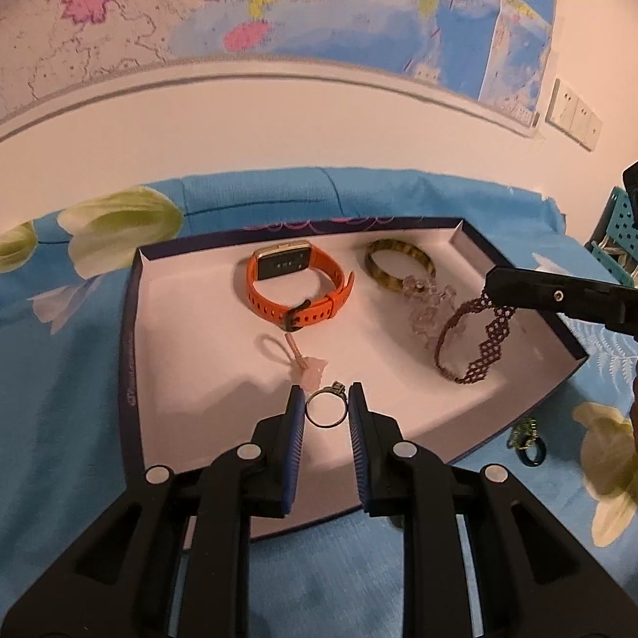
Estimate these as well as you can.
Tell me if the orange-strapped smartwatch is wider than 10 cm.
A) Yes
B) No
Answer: B)
